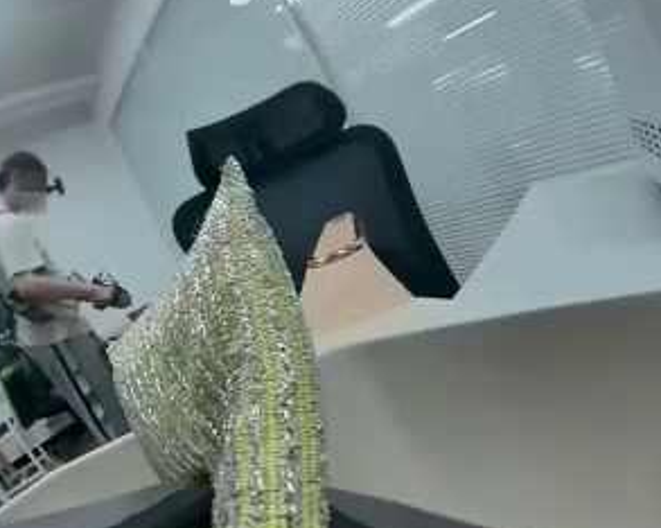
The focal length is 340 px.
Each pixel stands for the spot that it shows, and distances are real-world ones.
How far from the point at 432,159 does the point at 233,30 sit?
1190mm

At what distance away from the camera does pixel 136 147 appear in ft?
8.434

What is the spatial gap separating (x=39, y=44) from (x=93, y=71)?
25.61 inches

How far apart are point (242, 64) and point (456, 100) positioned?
3.562 ft

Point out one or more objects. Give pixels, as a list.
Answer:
- scrubber (235, 386)
- person (39, 285)
- pan wall (639, 409)

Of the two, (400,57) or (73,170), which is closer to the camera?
(400,57)

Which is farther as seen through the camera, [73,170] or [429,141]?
[73,170]

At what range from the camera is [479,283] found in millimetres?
363

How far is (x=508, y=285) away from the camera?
331 mm

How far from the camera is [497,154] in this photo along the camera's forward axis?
1206 millimetres

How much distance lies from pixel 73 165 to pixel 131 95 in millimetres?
875

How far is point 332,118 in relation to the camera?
751mm

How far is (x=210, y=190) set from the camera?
634 millimetres

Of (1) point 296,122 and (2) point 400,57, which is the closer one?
(1) point 296,122

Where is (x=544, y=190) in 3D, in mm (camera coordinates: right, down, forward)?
(406, -141, 633)

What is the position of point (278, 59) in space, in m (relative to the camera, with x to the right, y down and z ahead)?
(-0.203, -0.977, 1.533)

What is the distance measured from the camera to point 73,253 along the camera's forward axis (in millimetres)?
2367

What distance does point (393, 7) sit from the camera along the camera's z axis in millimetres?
1168
